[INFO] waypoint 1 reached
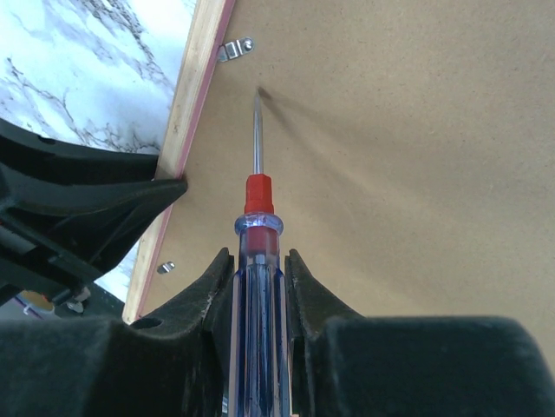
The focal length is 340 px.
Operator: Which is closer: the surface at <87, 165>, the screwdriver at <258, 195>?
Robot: The screwdriver at <258, 195> is the nearer one.
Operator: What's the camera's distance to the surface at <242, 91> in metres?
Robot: It's roughly 0.194 m from the lens.
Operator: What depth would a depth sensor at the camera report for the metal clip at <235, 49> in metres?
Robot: About 0.183 m from the camera.
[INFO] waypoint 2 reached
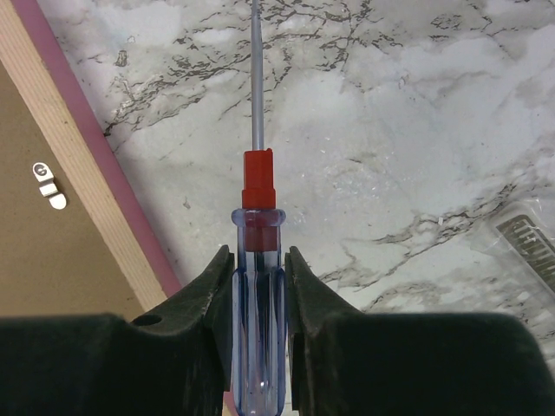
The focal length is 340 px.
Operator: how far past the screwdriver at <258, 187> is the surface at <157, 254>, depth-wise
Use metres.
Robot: About 0.053 m.
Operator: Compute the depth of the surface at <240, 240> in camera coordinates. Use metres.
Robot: Roughly 0.131 m.
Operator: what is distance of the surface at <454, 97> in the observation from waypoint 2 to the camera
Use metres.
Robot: It's 0.170 m away.
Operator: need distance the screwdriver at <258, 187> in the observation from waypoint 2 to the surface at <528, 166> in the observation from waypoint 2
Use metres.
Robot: Best guess: 0.157 m.
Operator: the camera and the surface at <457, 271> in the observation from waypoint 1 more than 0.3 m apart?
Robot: no
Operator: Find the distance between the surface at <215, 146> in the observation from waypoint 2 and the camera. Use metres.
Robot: Its depth is about 0.170 m.
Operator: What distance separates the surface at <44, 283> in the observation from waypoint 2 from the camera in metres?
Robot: The surface at <44, 283> in the observation from waypoint 2 sits about 0.180 m away.
